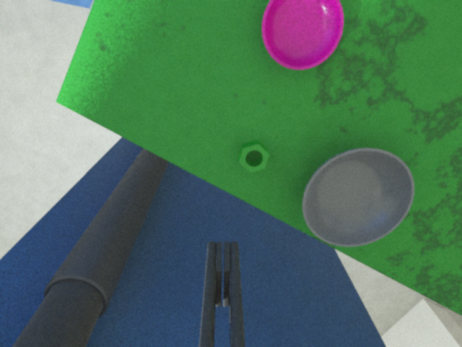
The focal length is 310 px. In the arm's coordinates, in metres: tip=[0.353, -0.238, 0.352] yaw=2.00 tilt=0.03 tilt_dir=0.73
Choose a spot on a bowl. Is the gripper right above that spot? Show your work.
Bowl: pixel (302, 31)
Going straight down, the gripper lands at: (222, 113)
Gap right in the picture ≈ 0.083 m
Gap up in the picture ≈ 0.087 m
Picture right, in the arm's axes = (cos(yaw), sin(yaw)) = (cos(2.00), sin(2.00)) = (-0.416, 0.909)
Picture up, in the arm's axes = (-sin(yaw), cos(yaw)) = (-0.909, -0.416)
Move = gap right * picture right + gap up * picture up = 0.083 * (-0.416, 0.909) + 0.087 * (-0.909, -0.416) = (-0.114, 0.039) m
Target = tip + move = (0.353, -0.238) + (-0.114, 0.039) = (0.239, -0.199) m
Length of the move = sqrt((-0.114)^2 + 0.039^2) = 0.120 m
Lined up (within 0.02 m)? 0.120 >= 0.02, so no
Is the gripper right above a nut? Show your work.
Nut: pixel (256, 163)
Going straight down, the gripper lands at: (222, 113)
Gap right in the picture ≈ 0.041 m
Gap up in the picture ≈ -0.059 m
Picture right, in the arm's axes = (cos(yaw), sin(yaw)) = (cos(2.00), sin(2.00)) = (-0.416, 0.909)
Picture up, in the arm's axes = (-sin(yaw), cos(yaw)) = (-0.909, -0.416)
Move = gap right * picture right + gap up * picture up = 0.041 * (-0.416, 0.909) + (-0.059) * (-0.909, -0.416) = (0.037, 0.062) m
Target = tip + move = (0.353, -0.238) + (0.037, 0.062) = (0.390, -0.176) m
Length of the move = sqrt(0.037^2 + 0.062^2) = 0.072 m
Lined up (within 0.02 m)? 0.072 >= 0.02, so no
